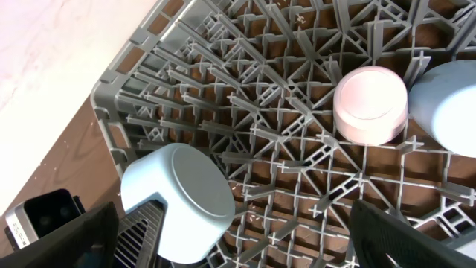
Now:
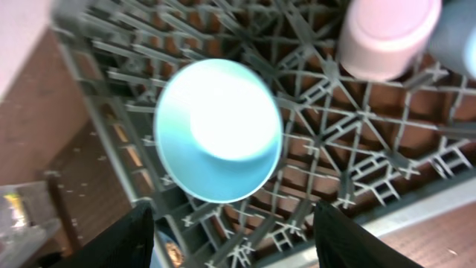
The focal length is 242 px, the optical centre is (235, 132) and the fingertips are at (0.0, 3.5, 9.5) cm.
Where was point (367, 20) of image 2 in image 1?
[349, 104]
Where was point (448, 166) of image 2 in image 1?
[452, 225]
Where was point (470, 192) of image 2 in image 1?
out of view
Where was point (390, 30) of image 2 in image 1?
[368, 112]
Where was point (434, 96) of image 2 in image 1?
[428, 156]
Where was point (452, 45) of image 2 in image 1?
[424, 120]
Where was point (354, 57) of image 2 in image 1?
[345, 130]
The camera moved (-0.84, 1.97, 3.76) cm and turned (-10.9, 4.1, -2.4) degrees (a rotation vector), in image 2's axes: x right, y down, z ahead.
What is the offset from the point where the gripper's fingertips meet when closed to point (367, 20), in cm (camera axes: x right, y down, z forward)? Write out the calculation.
Match in image 1: (349, 104)
Lens distortion: small
Corrected for the turn = (349, 104) rotated by (10.9, -4.1, 2.4) degrees = (334, 62)
Parallax in y = 62 - 20 = 42 px
Pixels from centre = 62 - 132 = -70 px
Depth = (focal length * move down - pixels from centre * move ahead) / parallax = (242 * 1.97 - (-70) * 3.76) / 42 = (476.74 - (-263.2)) / 42 = 739.94 / 42 = 17.6 cm
Right of the camera: about 9.7 cm
Down from the camera: about -8.3 cm
From the fingertips = (right, down, depth) - fingertips = (9.7, -8.3, 17.6) - (0.0, 3.5, 9.5) = (9.7, -11.8, 8.1) cm
Would closing now pinch that exact spot? no
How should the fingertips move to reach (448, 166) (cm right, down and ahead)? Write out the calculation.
Match in image 1: (452, 225)
Lens distortion: small
Corrected for the turn = (452, 225) rotated by (10.9, -4.1, 2.4) degrees = (410, 179)
Parallax in x = 410 - 448 = -38 px
Pixels from centre = 410 - 235 = 175 px
Depth = (focal length * move right - pixels from centre * move ahead) / parallax = (242 * (-0.84) - 175 * 3.76) / (-38) = (-203.28 - 658) / (-38) = -861.28 / (-38) = 22.7 cm
Right of the camera: about 20.2 cm
Down from the camera: about 3.2 cm
From the fingertips = (right, down, depth) - fingertips = (20.2, 3.2, 22.7) - (0.0, 3.5, 9.5) = (20.2, -0.3, 13.2) cm
Would closing now pinch that exact spot? no
